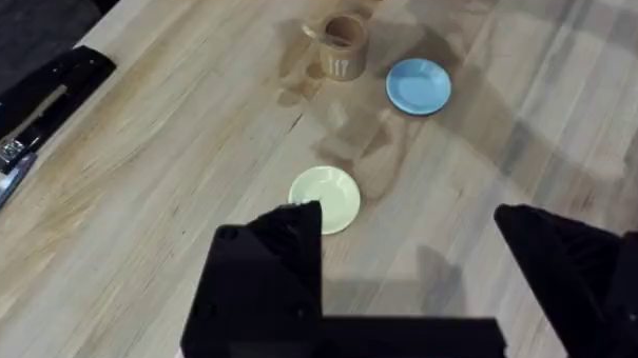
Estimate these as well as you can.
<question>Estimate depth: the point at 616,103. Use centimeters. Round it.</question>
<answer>47 centimeters.</answer>
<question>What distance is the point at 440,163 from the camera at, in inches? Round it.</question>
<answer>18 inches.</answer>
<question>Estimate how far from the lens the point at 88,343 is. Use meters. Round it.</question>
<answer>0.39 meters.</answer>
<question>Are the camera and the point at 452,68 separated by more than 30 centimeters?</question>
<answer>Yes.</answer>
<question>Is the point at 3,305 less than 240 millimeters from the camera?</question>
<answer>No.</answer>
